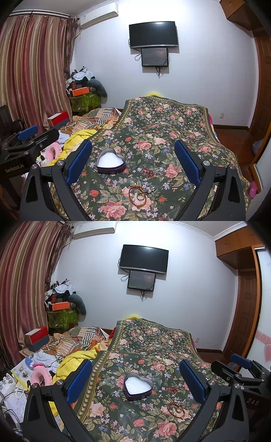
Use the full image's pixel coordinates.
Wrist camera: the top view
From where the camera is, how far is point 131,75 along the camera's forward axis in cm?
163.1

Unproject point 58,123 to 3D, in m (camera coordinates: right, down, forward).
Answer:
(-0.881, 0.130, 1.025)

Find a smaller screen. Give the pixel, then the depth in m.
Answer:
(155, 57), 1.333 m

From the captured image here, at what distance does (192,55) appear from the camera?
46.87 inches

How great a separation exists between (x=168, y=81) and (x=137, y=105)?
89.4 cm

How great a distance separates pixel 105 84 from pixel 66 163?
1910 millimetres

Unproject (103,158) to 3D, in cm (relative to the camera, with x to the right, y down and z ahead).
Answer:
(-10.0, 16.3, 33.8)

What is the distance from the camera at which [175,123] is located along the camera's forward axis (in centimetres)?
70.8

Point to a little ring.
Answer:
(157, 175)

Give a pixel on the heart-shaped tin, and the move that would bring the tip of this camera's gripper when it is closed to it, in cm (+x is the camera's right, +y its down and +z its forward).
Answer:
(111, 164), offset (-7.0, 13.6, 18.5)

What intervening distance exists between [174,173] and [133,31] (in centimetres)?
176.7

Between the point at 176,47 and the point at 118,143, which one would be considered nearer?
the point at 118,143

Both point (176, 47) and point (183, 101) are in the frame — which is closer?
point (176, 47)

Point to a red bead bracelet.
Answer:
(135, 195)

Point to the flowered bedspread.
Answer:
(152,122)

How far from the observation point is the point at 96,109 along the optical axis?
1.313m

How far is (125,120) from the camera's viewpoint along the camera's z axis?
73.5cm

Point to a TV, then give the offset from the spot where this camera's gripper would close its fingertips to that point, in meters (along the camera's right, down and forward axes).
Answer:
(153, 34), offset (0.316, -1.185, 1.080)

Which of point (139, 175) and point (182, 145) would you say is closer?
point (182, 145)

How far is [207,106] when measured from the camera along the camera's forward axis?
4.495ft

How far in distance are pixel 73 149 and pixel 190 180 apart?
52.6cm

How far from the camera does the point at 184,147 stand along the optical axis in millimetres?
89

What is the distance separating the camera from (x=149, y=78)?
1.557 metres
